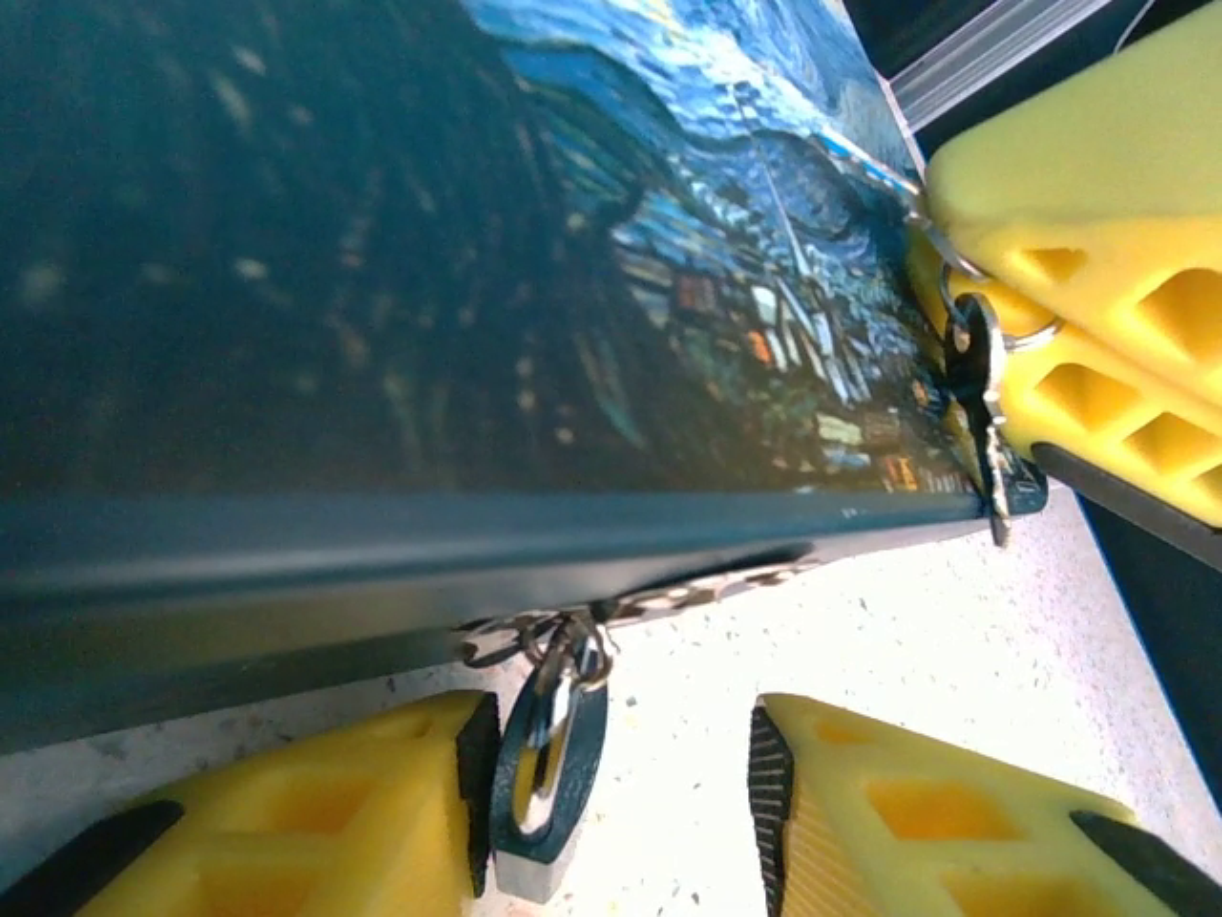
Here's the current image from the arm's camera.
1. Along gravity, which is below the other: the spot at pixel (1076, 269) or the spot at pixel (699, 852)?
spot at pixel (699, 852)
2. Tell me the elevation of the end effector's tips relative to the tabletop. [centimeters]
2.9
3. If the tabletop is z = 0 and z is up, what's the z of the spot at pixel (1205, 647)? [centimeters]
2.5
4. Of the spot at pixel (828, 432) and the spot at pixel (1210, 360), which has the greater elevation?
spot at pixel (1210, 360)
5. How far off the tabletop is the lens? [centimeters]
9.8
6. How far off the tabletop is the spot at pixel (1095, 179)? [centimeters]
9.7
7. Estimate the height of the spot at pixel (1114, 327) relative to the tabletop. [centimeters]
9.2
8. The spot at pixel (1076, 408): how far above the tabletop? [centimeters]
8.4
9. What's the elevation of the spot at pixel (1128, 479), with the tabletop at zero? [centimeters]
8.5
